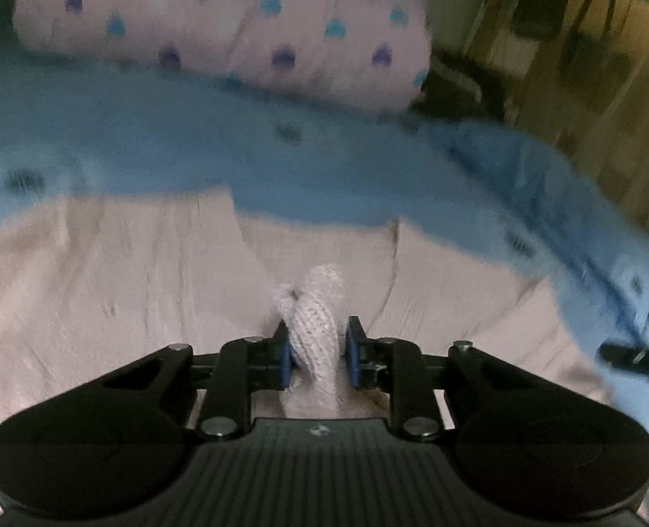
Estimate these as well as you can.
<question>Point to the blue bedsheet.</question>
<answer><138, 149></answer>
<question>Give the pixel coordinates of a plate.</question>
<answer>I can't answer that: there isn't a plate in the photo.</answer>
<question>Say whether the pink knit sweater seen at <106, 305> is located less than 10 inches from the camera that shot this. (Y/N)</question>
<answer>Y</answer>
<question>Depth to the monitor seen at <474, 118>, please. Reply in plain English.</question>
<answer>No monitor in view, so I can't say.</answer>
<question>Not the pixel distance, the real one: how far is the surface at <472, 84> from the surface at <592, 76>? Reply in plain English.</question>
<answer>I get 17.1 inches.</answer>
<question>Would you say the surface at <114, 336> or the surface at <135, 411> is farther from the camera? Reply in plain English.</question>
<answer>the surface at <114, 336></answer>
